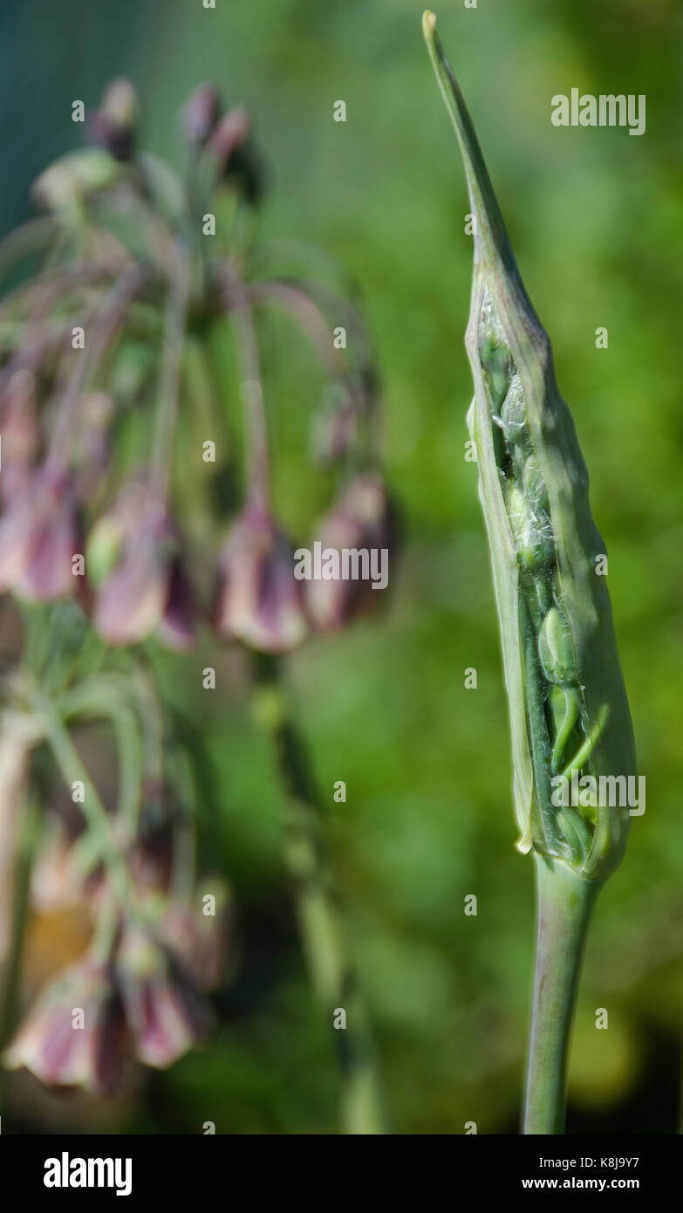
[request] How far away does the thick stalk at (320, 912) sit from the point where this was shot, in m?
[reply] 0.221m.
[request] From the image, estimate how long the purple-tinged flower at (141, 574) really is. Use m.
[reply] 0.018m.
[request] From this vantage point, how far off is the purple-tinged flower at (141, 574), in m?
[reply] 0.202m.
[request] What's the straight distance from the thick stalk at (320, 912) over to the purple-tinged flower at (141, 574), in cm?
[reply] 5.1cm.
